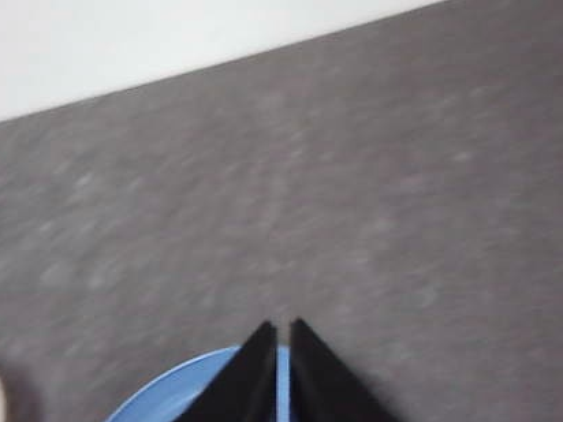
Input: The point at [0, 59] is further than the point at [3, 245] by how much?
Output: 191 millimeters.
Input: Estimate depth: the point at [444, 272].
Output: 402 millimeters.
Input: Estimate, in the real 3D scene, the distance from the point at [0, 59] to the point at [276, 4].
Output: 393 millimeters.
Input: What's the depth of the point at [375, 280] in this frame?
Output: 419 millimeters.
